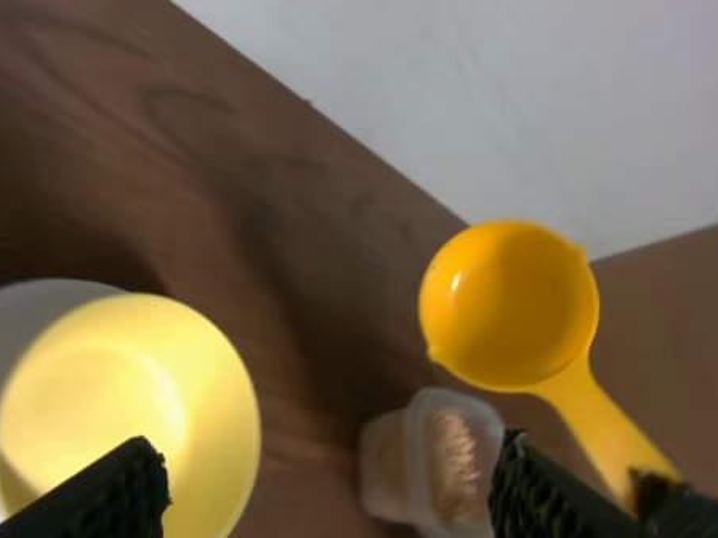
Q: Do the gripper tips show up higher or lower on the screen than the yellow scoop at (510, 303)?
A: lower
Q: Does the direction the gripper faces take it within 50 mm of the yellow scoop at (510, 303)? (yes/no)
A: no
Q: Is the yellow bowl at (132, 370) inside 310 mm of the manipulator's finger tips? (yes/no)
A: yes
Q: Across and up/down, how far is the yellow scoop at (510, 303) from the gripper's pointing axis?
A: 70 mm to the right / 24 mm down
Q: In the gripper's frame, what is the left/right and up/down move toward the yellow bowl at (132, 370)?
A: 100 mm to the left / 77 mm down
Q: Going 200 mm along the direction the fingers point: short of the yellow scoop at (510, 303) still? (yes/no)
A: no
